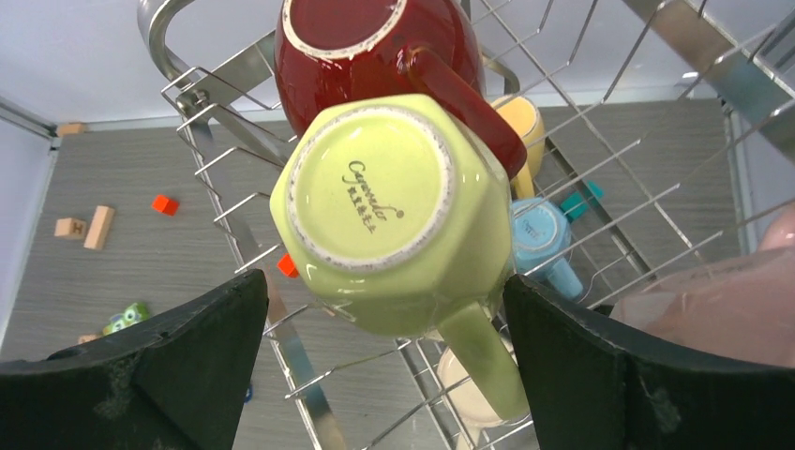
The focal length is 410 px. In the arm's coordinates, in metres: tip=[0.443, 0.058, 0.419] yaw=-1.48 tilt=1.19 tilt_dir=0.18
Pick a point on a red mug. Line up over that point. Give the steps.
Red mug: at (363, 49)
Spot straight below the gripper: (384, 279)
Error right in the picture ≈ -0.004 m
Error up in the picture ≈ 0.089 m
Picture right, in the arm's axes = (cos(yaw), sin(yaw)) = (cos(-1.48), sin(-1.48)) = (0.091, -0.996)
Picture up, in the arm's axes = (-sin(yaw), cos(yaw)) = (0.996, 0.091)
Move = error right · picture right + error up · picture up = -0.004 · (0.091, -0.996) + 0.089 · (0.996, 0.091) = (0.088, 0.012) m
Goal = tip + move = (0.443, 0.058) + (0.088, 0.012) = (0.531, 0.070) m
Length of the move = √(0.088² + 0.012²) = 0.089 m
Lined up before the move (within 0.02 m)? 0.089 ≥ 0.02, so no
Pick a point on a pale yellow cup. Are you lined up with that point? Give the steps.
Pale yellow cup: at (520, 112)
Spot straight below the gripper: (384, 279)
Error right in the picture ≈ 0.087 m
Error up in the picture ≈ 0.213 m
Picture right, in the arm's axes = (cos(yaw), sin(yaw)) = (cos(-1.48), sin(-1.48)) = (0.091, -0.996)
Picture up, in the arm's axes = (-sin(yaw), cos(yaw)) = (0.996, 0.091)
Move = error right · picture right + error up · picture up = 0.087 · (0.091, -0.996) + 0.213 · (0.996, 0.091) = (0.220, -0.067) m
Goal = tip + move = (0.443, 0.058) + (0.220, -0.067) = (0.663, -0.009) m
Length of the move = √(0.220² + (-0.067)²) = 0.230 m
Lined up (within 0.02 m)? 0.230 ≥ 0.02, so no
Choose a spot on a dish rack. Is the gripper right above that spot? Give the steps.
Dish rack: at (732, 69)
Spot straight below the gripper: (384, 279)
Error right in the picture ≈ 0.151 m
Error up in the picture ≈ 0.094 m
Picture right, in the arm's axes = (cos(yaw), sin(yaw)) = (cos(-1.48), sin(-1.48)) = (0.091, -0.996)
Picture up, in the arm's axes = (-sin(yaw), cos(yaw)) = (0.996, 0.091)
Move = error right · picture right + error up · picture up = 0.151 · (0.091, -0.996) + 0.094 · (0.996, 0.091) = (0.107, -0.142) m
Goal = tip + move = (0.443, 0.058) + (0.107, -0.142) = (0.550, -0.084) m
Length of the move = √(0.107² + (-0.142)²) = 0.178 m
Lined up (within 0.02 m)? 0.178 ≥ 0.02, so no
